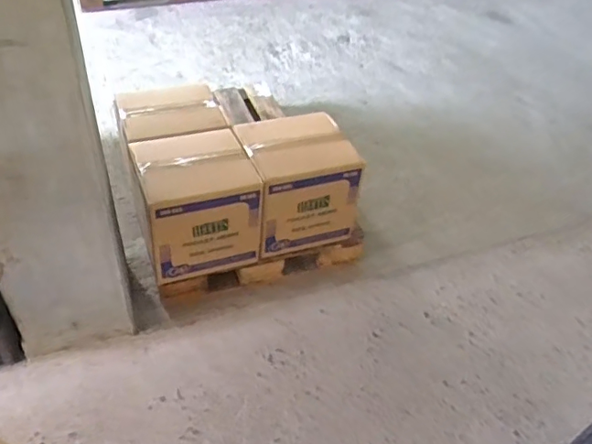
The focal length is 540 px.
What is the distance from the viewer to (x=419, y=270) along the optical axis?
1784 mm

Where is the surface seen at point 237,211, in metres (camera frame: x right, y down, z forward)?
(-0.158, -0.029, 1.422)

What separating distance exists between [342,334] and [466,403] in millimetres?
382

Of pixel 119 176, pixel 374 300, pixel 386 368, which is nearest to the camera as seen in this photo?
pixel 386 368

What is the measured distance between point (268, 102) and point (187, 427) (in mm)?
1367

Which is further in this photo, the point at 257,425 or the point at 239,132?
the point at 239,132

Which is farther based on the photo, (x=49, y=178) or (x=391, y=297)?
(x=391, y=297)

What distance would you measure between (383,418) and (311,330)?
1.083 ft

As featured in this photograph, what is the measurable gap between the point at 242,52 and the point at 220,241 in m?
1.619

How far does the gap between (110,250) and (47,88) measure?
0.450 m

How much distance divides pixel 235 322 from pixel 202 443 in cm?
37.9

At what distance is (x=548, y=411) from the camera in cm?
148.9

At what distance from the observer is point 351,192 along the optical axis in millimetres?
1555

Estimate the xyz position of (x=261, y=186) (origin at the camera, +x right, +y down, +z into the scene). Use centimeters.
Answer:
(-9.4, -9.3, 141.0)

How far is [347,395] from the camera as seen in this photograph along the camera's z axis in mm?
1456

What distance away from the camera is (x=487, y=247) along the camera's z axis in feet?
6.117

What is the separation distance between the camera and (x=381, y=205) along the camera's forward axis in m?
2.100

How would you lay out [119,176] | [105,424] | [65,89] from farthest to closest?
[119,176], [105,424], [65,89]

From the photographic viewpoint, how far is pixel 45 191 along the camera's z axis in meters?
1.096

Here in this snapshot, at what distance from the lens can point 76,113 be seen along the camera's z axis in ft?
3.300

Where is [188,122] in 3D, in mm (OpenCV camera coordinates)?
(-317, -290, 1552)

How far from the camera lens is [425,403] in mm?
1455

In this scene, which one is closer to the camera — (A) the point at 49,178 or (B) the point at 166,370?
(A) the point at 49,178
